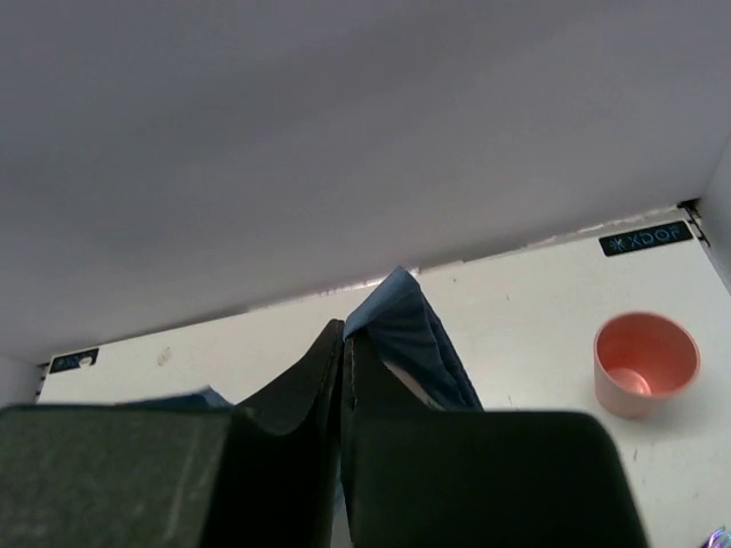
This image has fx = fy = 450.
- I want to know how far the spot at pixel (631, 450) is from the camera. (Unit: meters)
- 0.49 m
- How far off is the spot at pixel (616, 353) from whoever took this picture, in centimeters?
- 50 cm
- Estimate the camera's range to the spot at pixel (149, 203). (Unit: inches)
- 21 in
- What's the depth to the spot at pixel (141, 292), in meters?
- 0.71 m
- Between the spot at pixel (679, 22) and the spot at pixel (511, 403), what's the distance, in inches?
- 17 in
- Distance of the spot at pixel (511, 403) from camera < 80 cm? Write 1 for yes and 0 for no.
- 1
